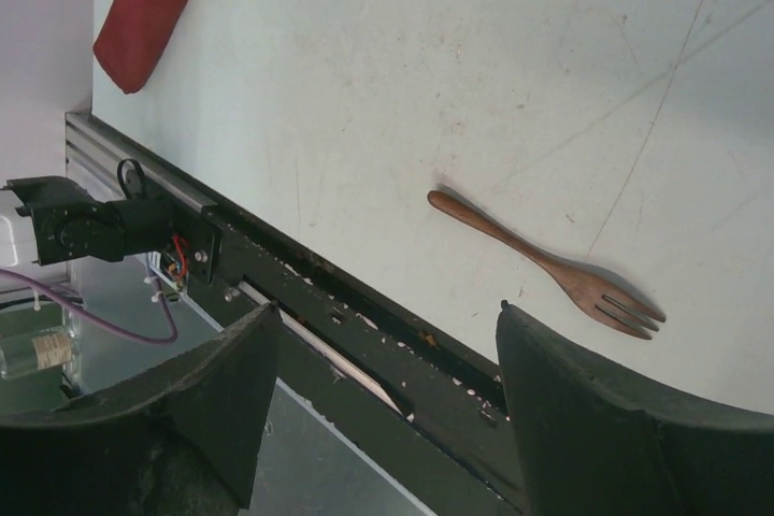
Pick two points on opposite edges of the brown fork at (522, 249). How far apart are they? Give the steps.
Real size ~ 15.9 cm
Edge pixels: (430, 192), (647, 328)
Size in pixels = sqrt((647 - 430)**2 + (328 - 192)**2) = 256 px
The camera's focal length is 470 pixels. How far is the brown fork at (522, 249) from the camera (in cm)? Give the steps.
Distance = focal length * real size / size in pixels = 470 * 15.9 / 256 = 29.2 cm
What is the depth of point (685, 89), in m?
0.235
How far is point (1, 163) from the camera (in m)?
0.663
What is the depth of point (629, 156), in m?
0.256
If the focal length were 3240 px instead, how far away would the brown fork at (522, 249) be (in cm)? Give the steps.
Distance = focal length * real size / size in pixels = 3240 * 15.9 / 256 = 201.2 cm
